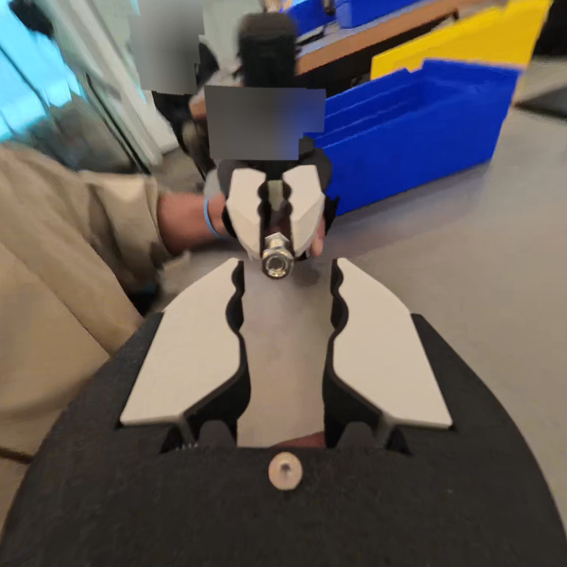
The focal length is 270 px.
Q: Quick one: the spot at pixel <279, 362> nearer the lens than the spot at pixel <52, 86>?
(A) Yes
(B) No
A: (A)
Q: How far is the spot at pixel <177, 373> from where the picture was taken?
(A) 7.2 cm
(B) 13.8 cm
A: (A)
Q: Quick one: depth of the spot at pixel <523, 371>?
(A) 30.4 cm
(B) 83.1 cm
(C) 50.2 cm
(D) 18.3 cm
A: (D)
